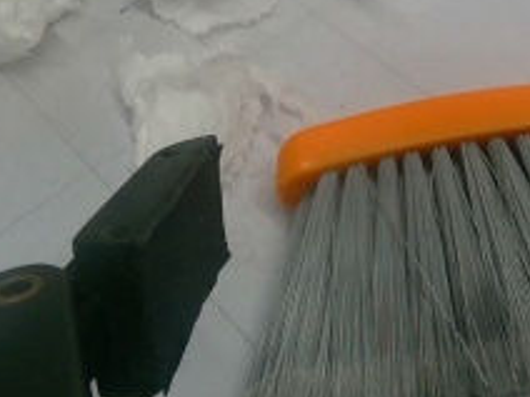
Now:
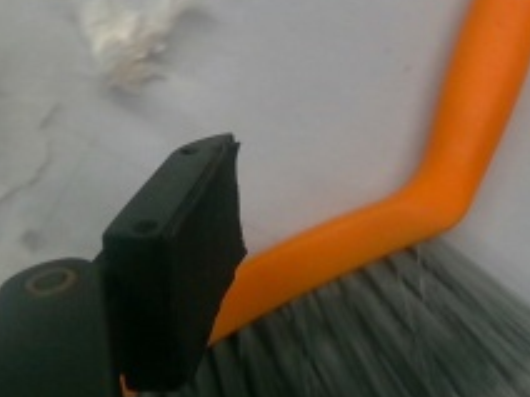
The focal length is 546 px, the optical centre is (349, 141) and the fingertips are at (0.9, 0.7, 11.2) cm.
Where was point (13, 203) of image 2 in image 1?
[228, 34]
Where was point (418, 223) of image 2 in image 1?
out of view
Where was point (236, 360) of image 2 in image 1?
[398, 180]
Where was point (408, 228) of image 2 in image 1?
out of view
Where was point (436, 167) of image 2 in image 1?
out of view
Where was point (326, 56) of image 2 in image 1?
out of view
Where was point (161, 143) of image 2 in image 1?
[373, 26]
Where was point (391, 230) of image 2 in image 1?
out of view
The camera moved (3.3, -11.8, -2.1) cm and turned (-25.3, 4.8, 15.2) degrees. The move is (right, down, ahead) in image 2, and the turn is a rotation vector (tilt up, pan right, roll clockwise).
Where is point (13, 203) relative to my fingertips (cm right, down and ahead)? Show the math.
Same point in image 1: (228, 34)
Lens distortion: small
With the camera's turn undone = (228, 34) rotated by (25.3, -4.8, -15.2) degrees = (82, -210)
Shift in y = -210 - 203 = -413 px
Pixels from centre = -210 - 141 = -351 px
Depth = (focal length * move down - pixels from centre * move ahead) / shift = (546 * (-11.8) - (-351) * (-2.1)) / (-413) = (-6442.8 - 737.1) / (-413) = -7179.9 / (-413) = 17.4 cm
Right of the camera = (x - centre x) * depth / focal length = (13 - 349) * 17.4 / 546 = -10.7 cm
Down from the camera = (y - centre y) * depth / focal length = (203 - 141) * 17.4 / 546 = 2.0 cm
From the fingertips = (right, down, depth) - fingertips = (-10.7, 2.0, 17.4) - (0.9, 0.7, 11.2) = (-11.6, 1.3, 6.2) cm
Between the fingers? no
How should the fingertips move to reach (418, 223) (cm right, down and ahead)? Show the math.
Same point in image 1: out of view, so can't triangulate
Estimated depth ~ 15.8 cm
Right of the camera = (x - centre x) * depth / focal length = (418 - 349) * 15.8 / 546 = 2.0 cm
Down from the camera = (y - centre y) * depth / focal length = (223 - 141) * 15.8 / 546 = 2.4 cm
From the fingertips = (right, down, depth) - fingertips = (2.0, 2.4, 15.8) - (0.9, 0.7, 11.2) = (1.1, 1.7, 4.6) cm
Between the fingers? no
